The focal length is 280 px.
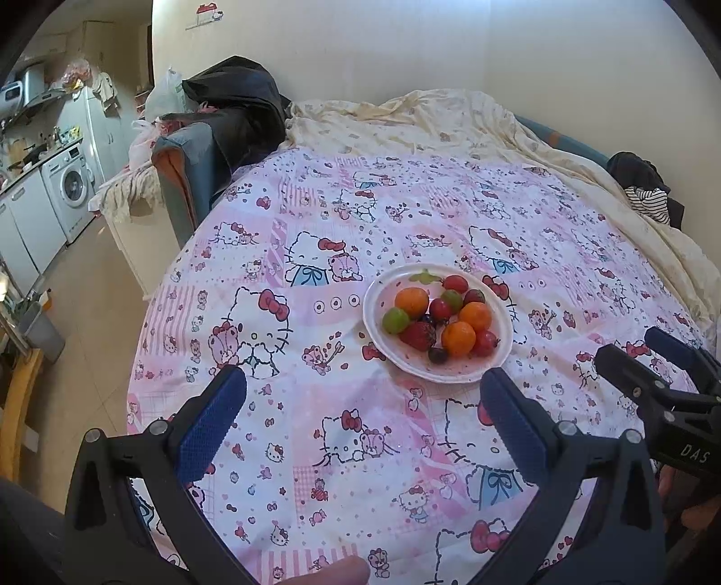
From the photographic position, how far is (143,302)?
0.815 m

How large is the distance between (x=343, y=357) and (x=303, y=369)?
0.153 feet

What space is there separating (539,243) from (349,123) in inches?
41.45

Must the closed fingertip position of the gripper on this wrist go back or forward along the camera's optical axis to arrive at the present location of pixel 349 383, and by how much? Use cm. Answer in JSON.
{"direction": "forward", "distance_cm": 14.1}

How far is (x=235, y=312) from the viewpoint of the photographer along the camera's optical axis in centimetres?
31.2

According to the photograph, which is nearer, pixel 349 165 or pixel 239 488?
pixel 239 488

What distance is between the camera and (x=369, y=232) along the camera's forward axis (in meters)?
0.485

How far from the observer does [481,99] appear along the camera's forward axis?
47.23 inches

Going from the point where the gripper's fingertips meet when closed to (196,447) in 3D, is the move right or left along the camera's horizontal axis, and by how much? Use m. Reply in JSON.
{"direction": "left", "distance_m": 0.050}

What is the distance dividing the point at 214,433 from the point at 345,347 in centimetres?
23.8

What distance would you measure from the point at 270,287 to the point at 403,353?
187mm

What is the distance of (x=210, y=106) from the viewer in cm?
81.8

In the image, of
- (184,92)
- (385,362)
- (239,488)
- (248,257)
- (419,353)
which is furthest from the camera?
(184,92)

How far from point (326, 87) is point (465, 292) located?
1470 mm

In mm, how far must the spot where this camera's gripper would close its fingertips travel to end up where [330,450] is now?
145

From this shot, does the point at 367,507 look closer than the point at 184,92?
Yes

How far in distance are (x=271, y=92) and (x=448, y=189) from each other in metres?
0.949

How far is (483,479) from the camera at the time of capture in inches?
7.50

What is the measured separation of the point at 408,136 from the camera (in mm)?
1085

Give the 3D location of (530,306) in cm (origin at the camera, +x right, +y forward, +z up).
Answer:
(25.5, 36.6, -2.7)

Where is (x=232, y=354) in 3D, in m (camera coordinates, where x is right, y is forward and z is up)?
(-0.149, 0.287, -0.076)

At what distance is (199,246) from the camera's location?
36.0 centimetres

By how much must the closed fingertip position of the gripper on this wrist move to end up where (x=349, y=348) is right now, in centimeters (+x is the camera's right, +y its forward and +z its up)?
(-1.5, 17.8, -3.3)

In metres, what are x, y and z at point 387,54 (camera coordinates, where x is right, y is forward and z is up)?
(0.142, 1.148, 1.327)

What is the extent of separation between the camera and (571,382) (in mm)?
268

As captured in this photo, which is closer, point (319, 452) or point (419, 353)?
point (319, 452)

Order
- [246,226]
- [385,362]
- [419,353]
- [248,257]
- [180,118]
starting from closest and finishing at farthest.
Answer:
1. [385,362]
2. [419,353]
3. [248,257]
4. [246,226]
5. [180,118]
